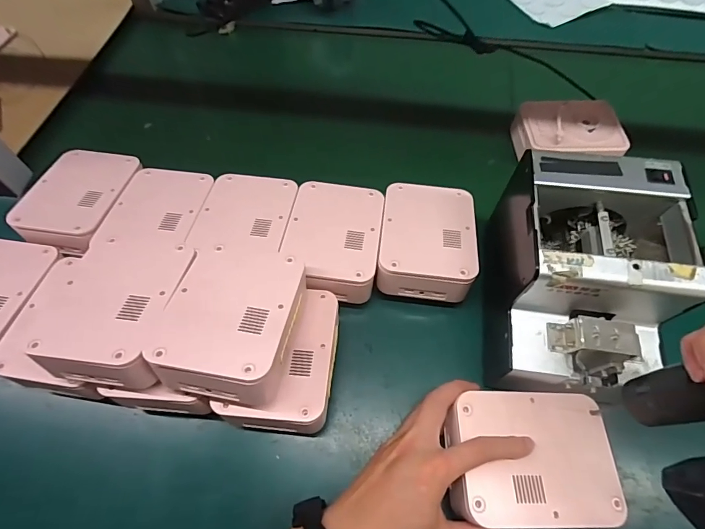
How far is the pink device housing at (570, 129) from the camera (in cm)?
54.1
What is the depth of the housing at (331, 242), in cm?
43.1
